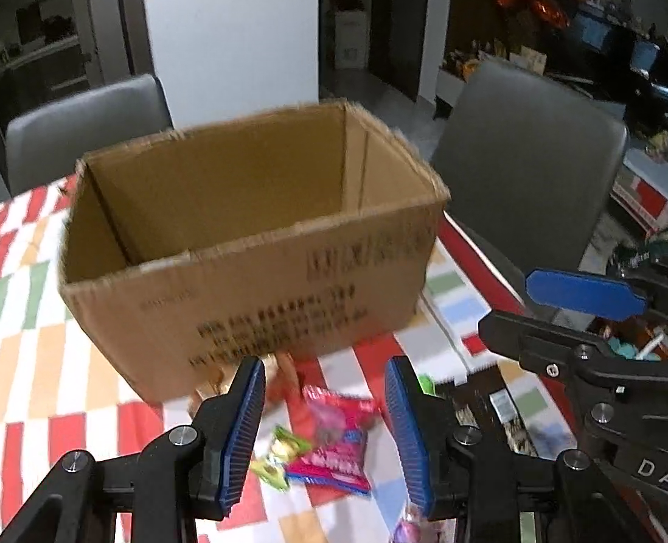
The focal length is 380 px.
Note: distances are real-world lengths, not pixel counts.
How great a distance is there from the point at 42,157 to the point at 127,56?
2.383 ft

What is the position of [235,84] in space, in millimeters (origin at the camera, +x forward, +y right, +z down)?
(1203, -353, -679)

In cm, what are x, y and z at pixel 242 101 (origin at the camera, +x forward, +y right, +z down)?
(126.4, -33.8, -63.2)

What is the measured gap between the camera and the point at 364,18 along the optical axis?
282.8 cm

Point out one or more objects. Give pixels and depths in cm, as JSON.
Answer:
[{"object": "pink packet", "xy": [333, 451], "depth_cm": 22.2}, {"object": "cardboard box", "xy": [257, 247], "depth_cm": 18.2}]

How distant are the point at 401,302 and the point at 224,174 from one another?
181 mm

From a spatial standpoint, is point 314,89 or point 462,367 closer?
point 462,367

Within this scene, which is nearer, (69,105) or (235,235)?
(235,235)

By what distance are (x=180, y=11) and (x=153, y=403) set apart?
1.227m

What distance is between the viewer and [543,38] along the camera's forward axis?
1.938 m

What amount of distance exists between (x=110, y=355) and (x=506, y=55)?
2.770 m

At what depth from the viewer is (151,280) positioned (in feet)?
0.560

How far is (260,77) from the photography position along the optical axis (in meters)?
1.215

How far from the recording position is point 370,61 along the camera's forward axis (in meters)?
3.148

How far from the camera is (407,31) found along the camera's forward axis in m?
2.460

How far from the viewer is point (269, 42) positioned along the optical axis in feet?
3.708

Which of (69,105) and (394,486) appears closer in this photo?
(394,486)

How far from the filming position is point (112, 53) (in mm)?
1054
